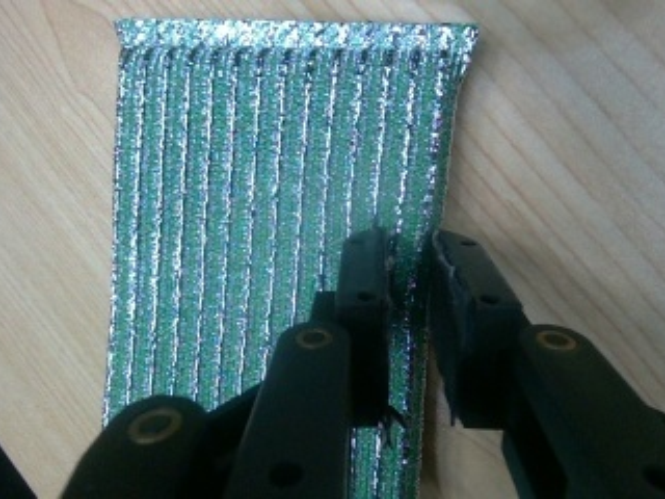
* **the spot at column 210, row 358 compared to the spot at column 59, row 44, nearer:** The spot at column 210, row 358
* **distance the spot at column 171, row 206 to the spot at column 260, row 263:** 1.1 in
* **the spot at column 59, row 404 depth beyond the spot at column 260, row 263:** 1.9 in
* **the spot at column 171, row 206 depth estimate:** 4.6 in
